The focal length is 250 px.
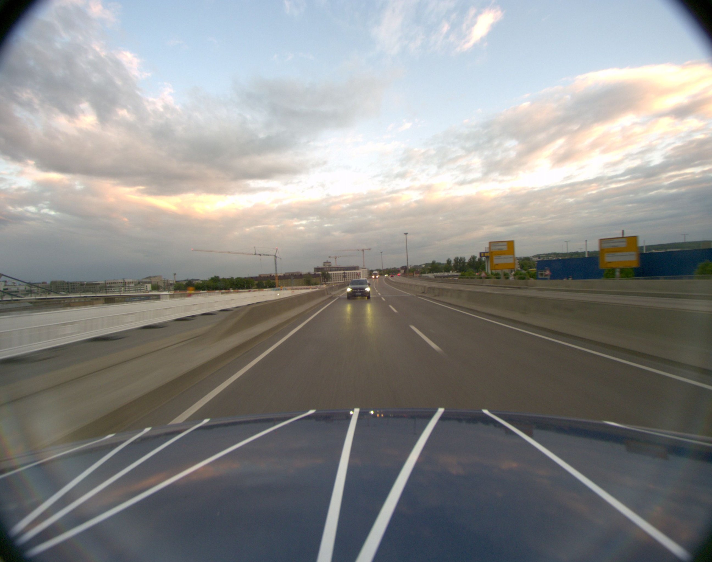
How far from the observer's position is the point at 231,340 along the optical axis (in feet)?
20.4

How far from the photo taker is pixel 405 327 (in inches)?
334

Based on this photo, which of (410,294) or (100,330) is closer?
(100,330)

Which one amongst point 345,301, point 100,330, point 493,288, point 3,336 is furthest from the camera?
point 493,288

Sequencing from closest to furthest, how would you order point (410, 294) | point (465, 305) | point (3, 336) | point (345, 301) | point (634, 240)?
point (3, 336) → point (465, 305) → point (345, 301) → point (410, 294) → point (634, 240)

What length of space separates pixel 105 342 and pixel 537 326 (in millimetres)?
13085

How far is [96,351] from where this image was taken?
22.7 ft

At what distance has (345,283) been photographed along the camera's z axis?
42.3 m

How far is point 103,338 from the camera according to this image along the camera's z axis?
26.0ft

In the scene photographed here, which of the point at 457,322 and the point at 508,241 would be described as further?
the point at 508,241

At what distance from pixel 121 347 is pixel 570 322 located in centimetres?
1278

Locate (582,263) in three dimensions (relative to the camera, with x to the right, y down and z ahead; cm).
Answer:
(5488, -510, 6104)

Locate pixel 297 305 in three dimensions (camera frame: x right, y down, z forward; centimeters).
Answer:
(-304, 113, 1281)

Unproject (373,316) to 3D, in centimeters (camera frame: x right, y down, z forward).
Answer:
(74, 145, 1114)

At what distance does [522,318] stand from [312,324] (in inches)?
295

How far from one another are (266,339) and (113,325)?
19.0 feet

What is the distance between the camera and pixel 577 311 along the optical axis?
21.7 feet

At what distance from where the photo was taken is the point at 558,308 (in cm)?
731

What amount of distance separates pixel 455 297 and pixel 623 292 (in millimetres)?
9378

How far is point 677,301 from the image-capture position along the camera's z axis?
36.9 feet

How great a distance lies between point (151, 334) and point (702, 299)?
22.3 metres

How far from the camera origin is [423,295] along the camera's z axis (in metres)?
21.4

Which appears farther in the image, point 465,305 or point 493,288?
point 493,288
